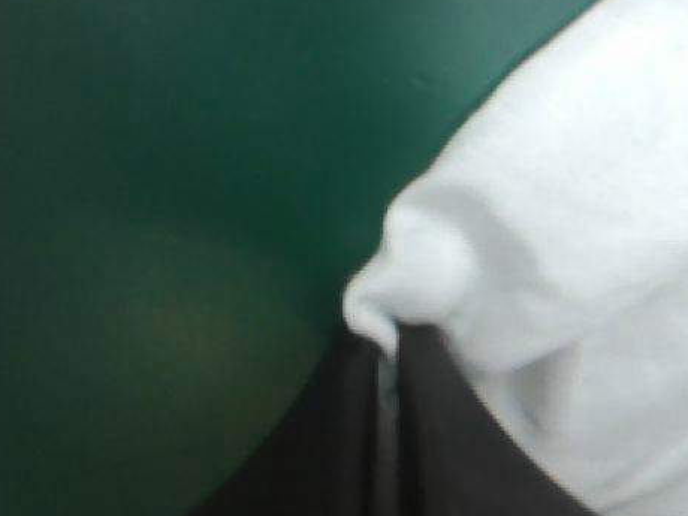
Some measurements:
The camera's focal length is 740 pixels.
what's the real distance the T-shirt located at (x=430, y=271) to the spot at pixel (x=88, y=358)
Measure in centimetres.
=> 5.3 centimetres
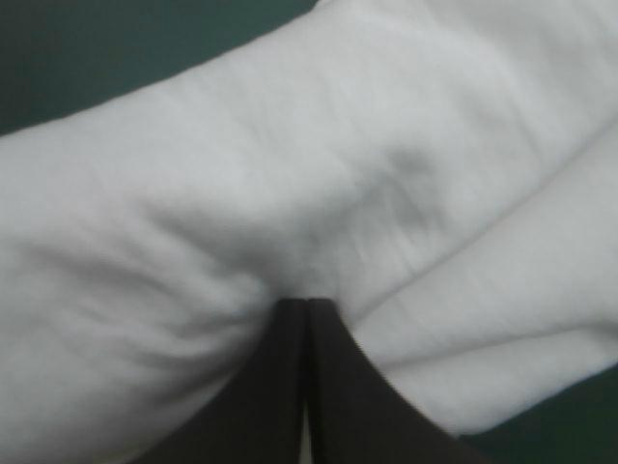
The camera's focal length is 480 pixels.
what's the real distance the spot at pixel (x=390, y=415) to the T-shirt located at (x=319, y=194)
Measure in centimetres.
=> 5.0 centimetres
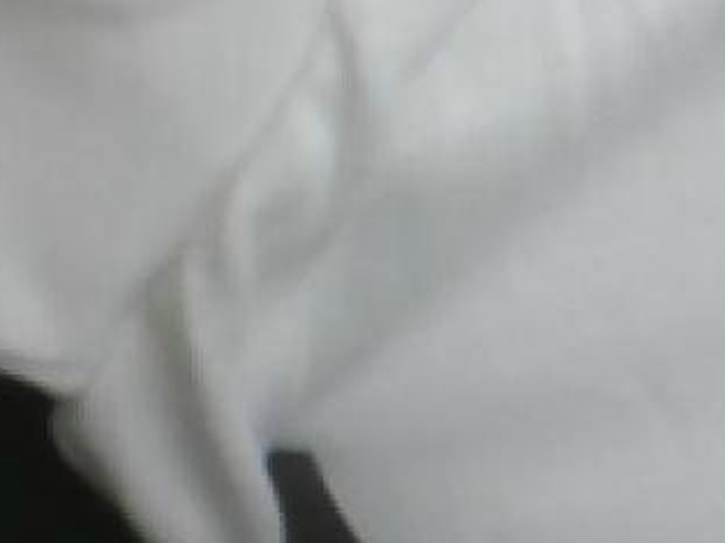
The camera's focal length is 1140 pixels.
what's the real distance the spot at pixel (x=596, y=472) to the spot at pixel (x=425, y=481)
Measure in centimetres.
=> 1.9 centimetres
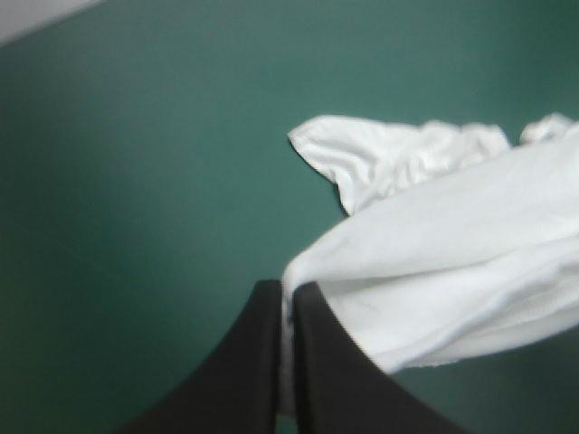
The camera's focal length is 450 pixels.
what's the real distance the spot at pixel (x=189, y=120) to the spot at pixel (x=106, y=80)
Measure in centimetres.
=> 11.1 centimetres
